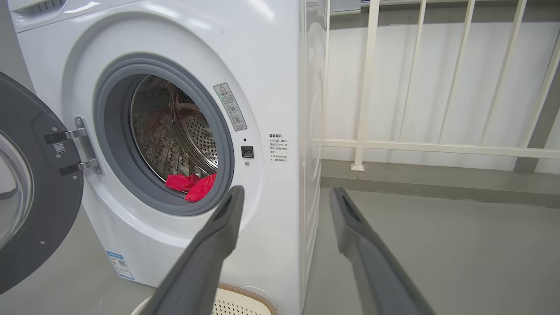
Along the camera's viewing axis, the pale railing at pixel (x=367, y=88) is 94.6 centimeters out.
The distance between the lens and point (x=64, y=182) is 43.5 centimeters.
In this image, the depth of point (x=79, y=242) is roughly 81.8 centimeters.
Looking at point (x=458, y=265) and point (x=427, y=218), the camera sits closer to point (x=458, y=265).
